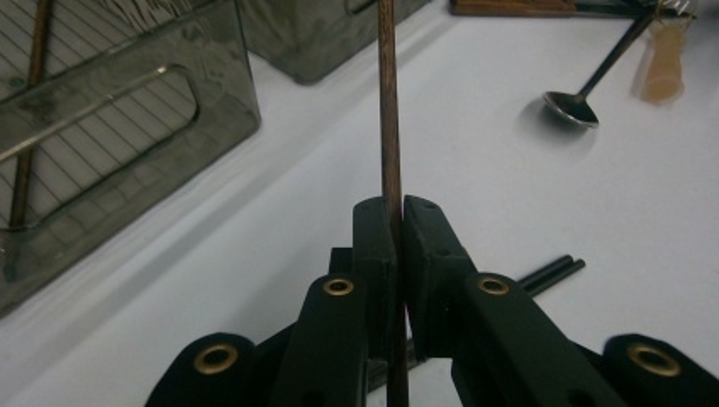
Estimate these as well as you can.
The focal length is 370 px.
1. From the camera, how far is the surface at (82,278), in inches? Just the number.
6.3
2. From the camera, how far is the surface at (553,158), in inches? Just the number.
8.3
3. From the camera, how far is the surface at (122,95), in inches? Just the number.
5.2
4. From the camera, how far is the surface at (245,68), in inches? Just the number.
6.7
